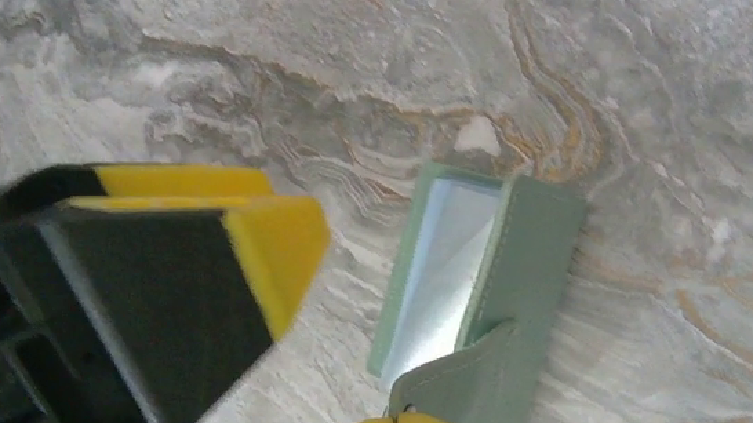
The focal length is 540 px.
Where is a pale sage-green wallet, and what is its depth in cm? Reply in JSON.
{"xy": [487, 298], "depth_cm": 18.1}
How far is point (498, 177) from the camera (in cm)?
24.0
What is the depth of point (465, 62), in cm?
25.1
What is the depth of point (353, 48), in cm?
28.0
